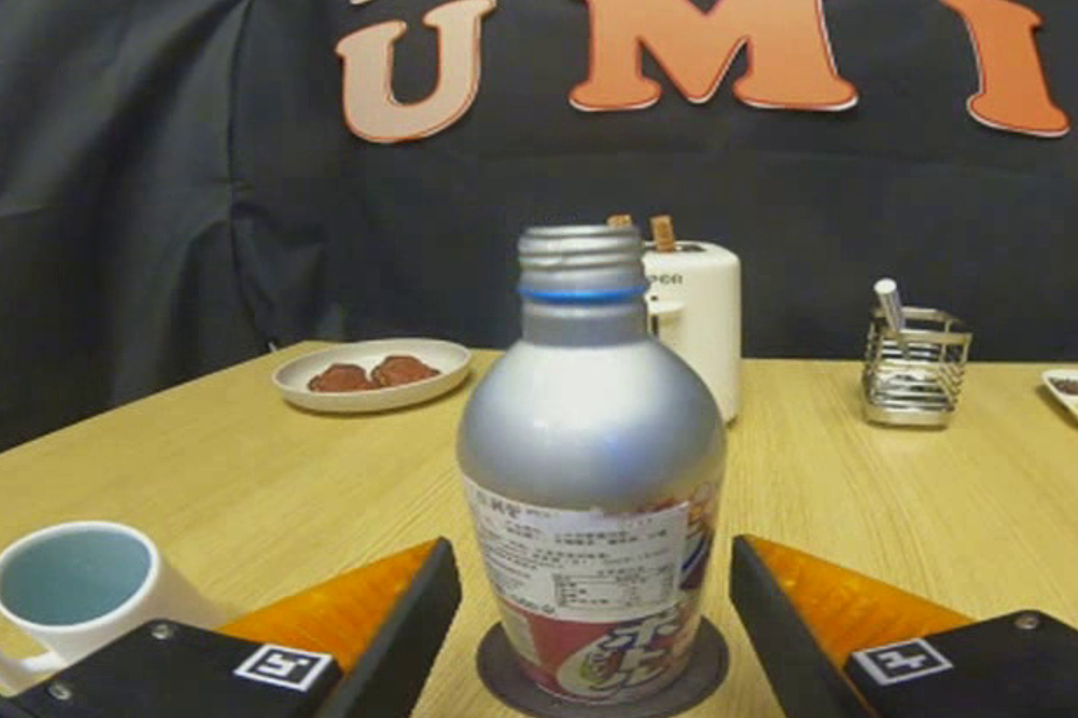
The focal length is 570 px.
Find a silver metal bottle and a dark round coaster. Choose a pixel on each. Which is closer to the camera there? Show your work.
Silver metal bottle: at (592, 471), depth: about 12.6 cm
Dark round coaster: at (602, 713), depth: about 16.1 cm
Compare the depths: 12.6 < 16.1
Answer: silver metal bottle
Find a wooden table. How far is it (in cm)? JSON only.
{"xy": [1016, 523], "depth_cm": 24.7}
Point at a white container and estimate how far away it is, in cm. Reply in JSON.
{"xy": [698, 323], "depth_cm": 39.6}
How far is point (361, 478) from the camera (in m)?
0.37
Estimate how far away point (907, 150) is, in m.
0.63
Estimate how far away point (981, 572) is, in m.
0.22
